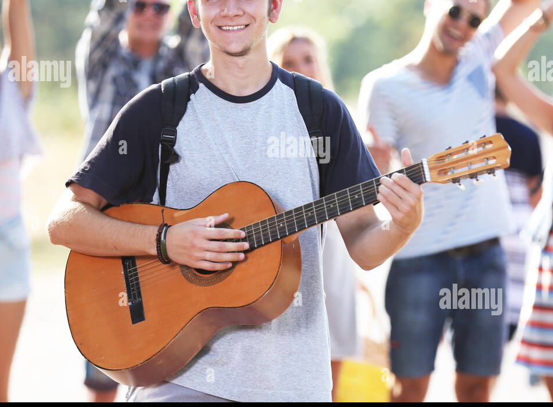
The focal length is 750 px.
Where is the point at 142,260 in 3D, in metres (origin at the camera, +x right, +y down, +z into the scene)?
(-0.38, 0.16, 2.16)

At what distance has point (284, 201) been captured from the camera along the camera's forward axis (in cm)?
207

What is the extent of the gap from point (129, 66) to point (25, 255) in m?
1.07

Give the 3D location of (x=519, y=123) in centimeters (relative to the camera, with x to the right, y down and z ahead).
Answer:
(137, -45, 419)

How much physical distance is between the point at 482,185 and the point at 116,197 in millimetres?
1892

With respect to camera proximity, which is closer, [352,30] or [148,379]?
[148,379]

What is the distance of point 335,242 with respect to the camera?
3677 mm

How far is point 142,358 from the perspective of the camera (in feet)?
6.66

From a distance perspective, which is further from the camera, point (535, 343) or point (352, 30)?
point (352, 30)

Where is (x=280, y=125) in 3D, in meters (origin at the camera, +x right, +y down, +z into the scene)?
(0.01, -0.21, 2.03)

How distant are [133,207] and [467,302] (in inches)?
70.7

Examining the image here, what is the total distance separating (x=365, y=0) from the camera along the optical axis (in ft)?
103

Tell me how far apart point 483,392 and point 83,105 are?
2.56 meters

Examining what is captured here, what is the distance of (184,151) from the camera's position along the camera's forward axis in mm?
2059

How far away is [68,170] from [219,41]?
47.8 feet

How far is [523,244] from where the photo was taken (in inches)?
161

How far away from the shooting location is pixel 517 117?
4.49 m

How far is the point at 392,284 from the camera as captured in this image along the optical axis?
3451mm

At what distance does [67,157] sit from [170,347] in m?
16.4

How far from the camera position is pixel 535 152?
4.13 m
